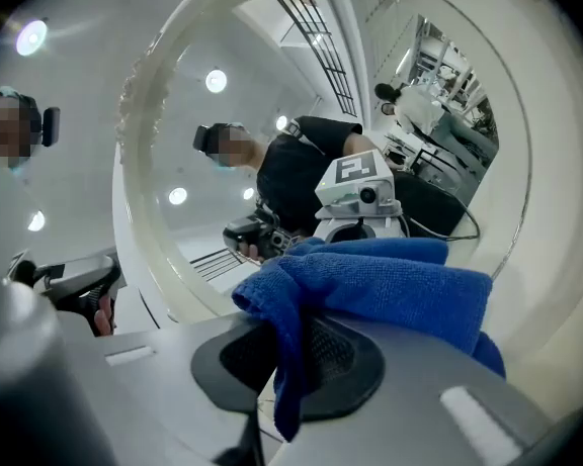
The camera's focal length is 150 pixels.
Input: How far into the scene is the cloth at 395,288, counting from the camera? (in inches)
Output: 2.9 inches.
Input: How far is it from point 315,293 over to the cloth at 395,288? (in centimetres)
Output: 4.7 centimetres.
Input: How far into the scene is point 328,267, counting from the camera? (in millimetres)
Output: 95 millimetres.
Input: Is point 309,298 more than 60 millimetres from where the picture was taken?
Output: Yes.
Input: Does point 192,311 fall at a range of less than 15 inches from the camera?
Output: Yes.
